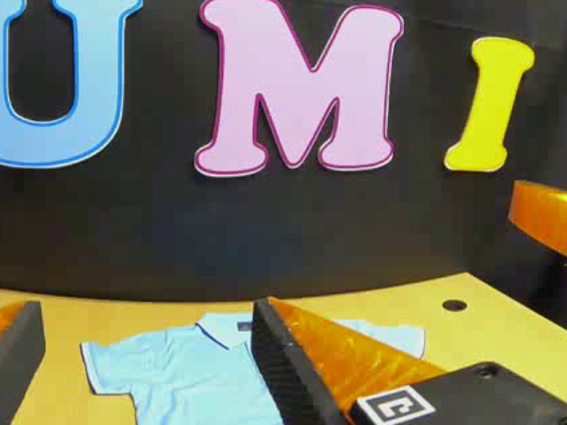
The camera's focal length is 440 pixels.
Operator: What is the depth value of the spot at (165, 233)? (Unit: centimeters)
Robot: 69.2
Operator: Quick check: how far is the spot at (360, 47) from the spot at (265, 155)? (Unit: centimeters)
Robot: 25.0
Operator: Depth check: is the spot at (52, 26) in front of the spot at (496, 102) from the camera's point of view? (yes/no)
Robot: yes
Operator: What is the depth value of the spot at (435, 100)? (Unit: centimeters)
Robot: 73.2
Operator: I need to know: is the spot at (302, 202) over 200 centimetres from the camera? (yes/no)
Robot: no
